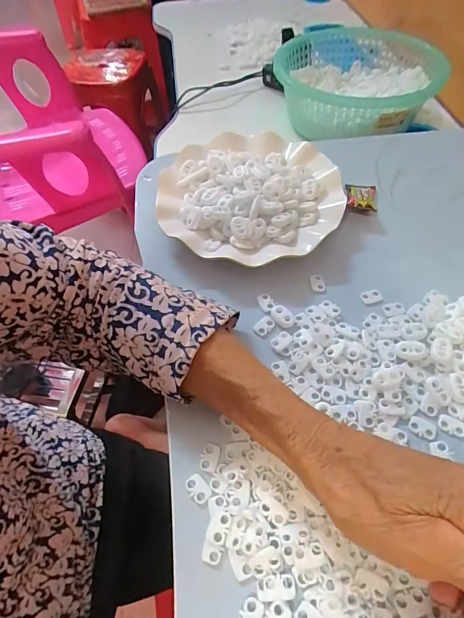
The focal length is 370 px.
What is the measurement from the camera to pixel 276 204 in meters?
0.358

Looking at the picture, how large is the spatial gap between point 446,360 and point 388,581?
6.18 inches

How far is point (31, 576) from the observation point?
0.294 metres

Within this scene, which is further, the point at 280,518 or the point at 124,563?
the point at 124,563

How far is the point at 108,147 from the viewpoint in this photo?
113.2 centimetres

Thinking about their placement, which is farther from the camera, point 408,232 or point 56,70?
point 56,70

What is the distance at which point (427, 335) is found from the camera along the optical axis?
0.306 m

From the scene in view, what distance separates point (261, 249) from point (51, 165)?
62.8cm

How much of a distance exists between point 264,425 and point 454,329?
0.186 m

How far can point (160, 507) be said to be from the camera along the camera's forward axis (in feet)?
1.537

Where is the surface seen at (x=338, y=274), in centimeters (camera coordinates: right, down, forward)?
(9.8, -3.2, 34.5)

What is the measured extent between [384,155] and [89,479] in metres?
0.482

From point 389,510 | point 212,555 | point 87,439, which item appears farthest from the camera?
point 87,439

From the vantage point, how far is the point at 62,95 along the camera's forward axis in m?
1.102

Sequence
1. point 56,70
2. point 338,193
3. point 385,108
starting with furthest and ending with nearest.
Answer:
point 56,70 → point 385,108 → point 338,193

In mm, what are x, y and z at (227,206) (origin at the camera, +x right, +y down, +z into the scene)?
(-4, -99, 360)

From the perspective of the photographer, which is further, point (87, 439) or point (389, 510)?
point (87, 439)

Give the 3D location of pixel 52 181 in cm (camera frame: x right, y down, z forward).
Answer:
(-38.7, -27.5, 80.4)

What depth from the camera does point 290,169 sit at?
396 millimetres

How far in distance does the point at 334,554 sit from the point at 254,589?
51 millimetres

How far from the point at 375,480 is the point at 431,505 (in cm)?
2.4

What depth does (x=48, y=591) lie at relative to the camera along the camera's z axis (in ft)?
0.977

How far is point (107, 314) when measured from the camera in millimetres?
270
